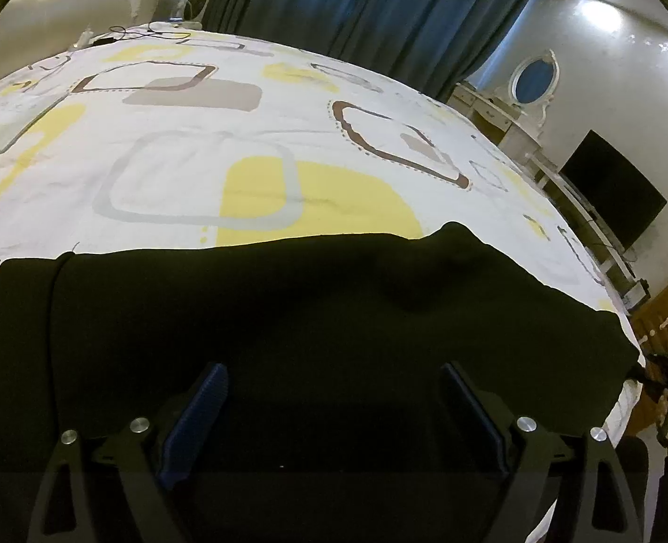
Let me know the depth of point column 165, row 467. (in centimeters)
About 5.0 centimeters.
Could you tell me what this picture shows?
A dark piece of cloth lies across a bed with a patterned white cover, with gripper fingers in the foreground and curtains, a mirror and a black screen in the background.
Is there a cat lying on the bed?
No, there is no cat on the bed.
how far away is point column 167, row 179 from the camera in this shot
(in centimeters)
About 18.6 centimeters.
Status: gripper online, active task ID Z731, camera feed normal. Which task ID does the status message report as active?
Z731
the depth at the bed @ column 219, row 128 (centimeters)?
About 26.6 centimeters.
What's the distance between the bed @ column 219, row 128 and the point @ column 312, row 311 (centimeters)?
About 23.9 centimeters.
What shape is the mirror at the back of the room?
Oval
